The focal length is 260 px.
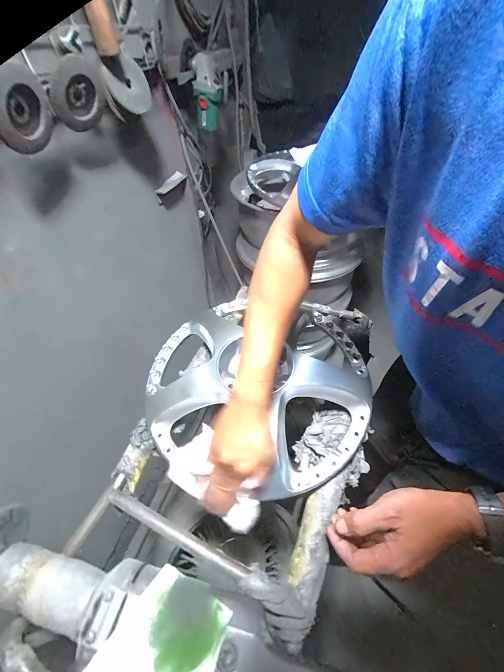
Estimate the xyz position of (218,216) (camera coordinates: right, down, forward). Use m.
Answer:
(-0.132, -0.474, 1.028)

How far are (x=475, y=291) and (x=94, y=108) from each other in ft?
1.910

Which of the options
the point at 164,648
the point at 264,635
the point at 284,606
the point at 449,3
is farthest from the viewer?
the point at 284,606

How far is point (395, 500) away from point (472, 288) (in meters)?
0.233

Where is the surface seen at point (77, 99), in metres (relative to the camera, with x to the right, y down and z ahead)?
(-0.261, -0.354, 0.387)

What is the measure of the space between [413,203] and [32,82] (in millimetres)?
482

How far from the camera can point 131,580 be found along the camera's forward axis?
0.294 metres

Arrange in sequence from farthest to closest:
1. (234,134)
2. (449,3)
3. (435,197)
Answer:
(234,134) > (435,197) > (449,3)

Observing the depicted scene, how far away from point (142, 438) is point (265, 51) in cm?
146.8

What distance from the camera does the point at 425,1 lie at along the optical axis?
14.8 cm

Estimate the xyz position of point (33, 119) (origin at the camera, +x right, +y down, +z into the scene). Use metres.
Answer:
(-0.289, -0.286, 0.342)

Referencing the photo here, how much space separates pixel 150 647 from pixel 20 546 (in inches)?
8.25

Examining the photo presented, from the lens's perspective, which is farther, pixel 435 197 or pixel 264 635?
pixel 264 635

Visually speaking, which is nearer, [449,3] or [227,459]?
[449,3]

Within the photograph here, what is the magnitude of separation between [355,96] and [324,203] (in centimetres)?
8.2

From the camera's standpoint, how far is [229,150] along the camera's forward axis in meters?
0.933

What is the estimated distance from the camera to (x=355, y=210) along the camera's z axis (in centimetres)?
25.3

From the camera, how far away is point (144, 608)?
0.271m

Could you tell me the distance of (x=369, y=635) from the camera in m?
0.715

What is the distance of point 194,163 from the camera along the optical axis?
2.393ft

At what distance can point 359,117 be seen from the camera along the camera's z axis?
203 mm

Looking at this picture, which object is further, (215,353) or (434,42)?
(215,353)

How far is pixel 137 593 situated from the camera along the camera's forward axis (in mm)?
279
